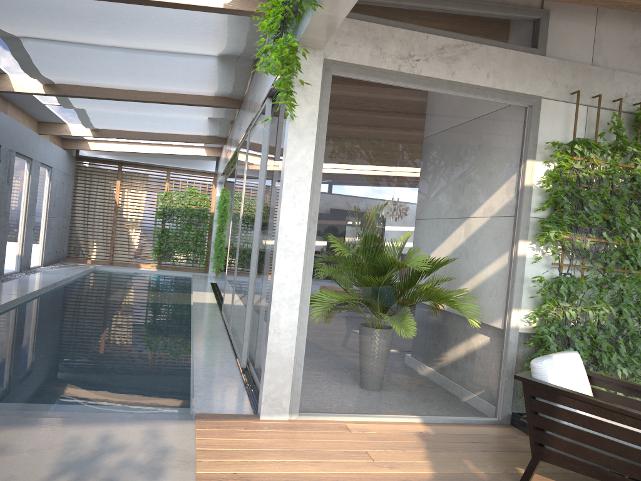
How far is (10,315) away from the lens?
7.48 meters

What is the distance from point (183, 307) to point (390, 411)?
6201mm

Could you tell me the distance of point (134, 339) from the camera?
6748 mm

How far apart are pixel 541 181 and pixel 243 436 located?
3.03 m

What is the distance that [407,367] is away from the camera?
431cm

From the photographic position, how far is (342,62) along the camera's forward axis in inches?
161

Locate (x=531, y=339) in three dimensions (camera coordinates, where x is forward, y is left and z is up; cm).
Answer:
(441, -167, -79)

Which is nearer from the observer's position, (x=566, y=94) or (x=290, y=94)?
(x=290, y=94)

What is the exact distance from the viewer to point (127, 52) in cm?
726

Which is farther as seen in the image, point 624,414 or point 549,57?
point 549,57

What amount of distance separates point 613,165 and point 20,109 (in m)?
11.0

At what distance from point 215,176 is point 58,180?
4.52 meters

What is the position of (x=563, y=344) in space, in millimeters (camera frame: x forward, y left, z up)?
(4428, -1935, -826)

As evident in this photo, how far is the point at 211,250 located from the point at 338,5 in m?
13.5

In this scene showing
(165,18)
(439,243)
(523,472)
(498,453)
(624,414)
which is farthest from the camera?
(165,18)

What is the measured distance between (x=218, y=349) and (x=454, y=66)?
13.1ft

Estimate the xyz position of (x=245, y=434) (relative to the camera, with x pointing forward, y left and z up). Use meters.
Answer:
(3.68, 0.50, -1.28)

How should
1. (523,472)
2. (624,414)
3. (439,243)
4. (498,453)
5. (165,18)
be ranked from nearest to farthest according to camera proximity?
(624,414), (523,472), (498,453), (439,243), (165,18)

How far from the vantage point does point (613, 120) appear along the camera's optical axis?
14.7ft

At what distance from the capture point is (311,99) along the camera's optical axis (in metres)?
4.03

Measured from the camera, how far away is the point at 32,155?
39.2 ft

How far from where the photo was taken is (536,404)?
3213 mm

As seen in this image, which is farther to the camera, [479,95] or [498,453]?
[479,95]
